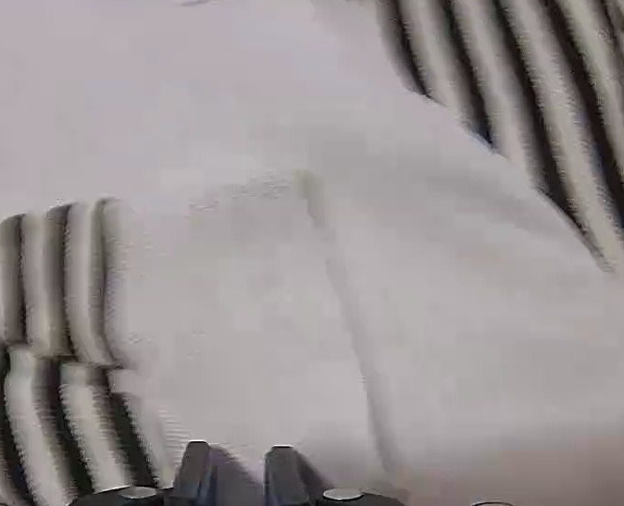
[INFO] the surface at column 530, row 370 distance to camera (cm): 16.1
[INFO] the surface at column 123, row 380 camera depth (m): 0.169
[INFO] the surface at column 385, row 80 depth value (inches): 7.7
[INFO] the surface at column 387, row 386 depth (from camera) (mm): 164
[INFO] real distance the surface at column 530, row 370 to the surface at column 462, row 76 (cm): 8.4
